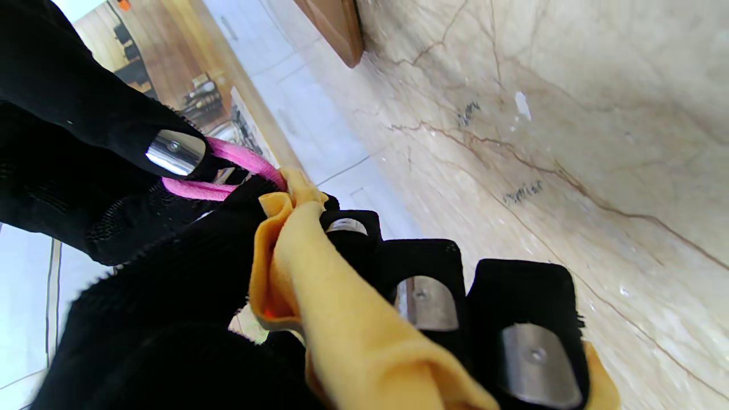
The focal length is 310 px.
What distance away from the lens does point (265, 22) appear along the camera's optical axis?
773 millimetres

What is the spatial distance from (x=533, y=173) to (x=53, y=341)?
2.507ft

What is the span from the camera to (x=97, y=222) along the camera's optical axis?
119mm

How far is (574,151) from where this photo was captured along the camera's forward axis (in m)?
0.120

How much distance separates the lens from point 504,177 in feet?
0.590

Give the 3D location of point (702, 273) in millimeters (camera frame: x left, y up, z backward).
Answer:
(-110, -18, -97)

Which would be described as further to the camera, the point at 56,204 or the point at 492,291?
the point at 56,204

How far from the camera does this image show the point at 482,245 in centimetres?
27.9

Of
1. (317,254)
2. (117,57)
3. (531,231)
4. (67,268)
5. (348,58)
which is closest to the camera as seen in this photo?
(317,254)

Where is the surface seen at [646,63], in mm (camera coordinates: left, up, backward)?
(-77, 40, -81)

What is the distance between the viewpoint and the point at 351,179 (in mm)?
590

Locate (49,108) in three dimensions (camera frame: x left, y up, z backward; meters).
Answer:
(0.089, 0.031, -0.089)

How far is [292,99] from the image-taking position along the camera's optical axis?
687 millimetres

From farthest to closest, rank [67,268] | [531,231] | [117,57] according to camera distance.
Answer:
1. [117,57]
2. [67,268]
3. [531,231]

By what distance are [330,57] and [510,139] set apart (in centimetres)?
35.3

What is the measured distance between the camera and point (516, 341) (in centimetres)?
6.2

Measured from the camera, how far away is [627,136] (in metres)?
0.096

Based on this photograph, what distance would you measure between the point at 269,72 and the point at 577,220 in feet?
2.424

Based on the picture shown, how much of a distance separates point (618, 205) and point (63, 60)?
0.188 metres

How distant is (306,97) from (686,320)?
685 mm

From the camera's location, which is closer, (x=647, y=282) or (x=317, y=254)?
(x=317, y=254)

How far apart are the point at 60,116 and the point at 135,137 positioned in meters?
0.020

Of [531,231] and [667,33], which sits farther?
[531,231]
